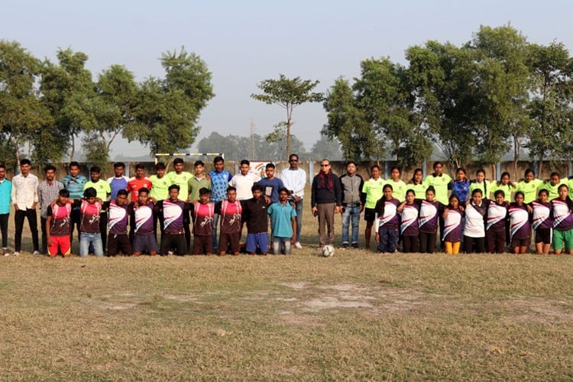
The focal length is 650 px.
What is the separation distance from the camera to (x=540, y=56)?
37750 millimetres

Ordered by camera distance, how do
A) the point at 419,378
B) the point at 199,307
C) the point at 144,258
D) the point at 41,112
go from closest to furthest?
the point at 419,378, the point at 199,307, the point at 144,258, the point at 41,112

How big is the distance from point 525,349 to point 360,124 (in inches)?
1331

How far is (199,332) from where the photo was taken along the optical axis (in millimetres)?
5980

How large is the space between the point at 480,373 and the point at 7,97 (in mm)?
36005

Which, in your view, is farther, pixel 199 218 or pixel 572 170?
pixel 572 170

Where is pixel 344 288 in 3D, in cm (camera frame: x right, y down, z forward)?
(72, 122, 816)

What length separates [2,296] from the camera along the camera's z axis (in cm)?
770

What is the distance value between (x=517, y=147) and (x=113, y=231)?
32.6 meters

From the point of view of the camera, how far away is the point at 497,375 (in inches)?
191

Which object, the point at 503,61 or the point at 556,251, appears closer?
the point at 556,251

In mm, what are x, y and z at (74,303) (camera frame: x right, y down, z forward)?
(-2360, 1254, 7281)

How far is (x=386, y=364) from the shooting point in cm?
509

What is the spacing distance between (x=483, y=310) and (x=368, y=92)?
3342 centimetres

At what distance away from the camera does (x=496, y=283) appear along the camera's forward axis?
8406 millimetres

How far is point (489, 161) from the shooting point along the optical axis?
3838cm

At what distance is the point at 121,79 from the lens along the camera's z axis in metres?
38.7

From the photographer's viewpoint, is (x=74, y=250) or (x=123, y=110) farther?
(x=123, y=110)

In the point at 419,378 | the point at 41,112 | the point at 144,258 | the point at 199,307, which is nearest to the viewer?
the point at 419,378

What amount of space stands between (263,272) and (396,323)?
11.0 ft

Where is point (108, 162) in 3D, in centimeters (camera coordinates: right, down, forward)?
(-1062, -171, 3894)

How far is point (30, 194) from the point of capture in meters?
11.3

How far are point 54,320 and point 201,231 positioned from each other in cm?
493
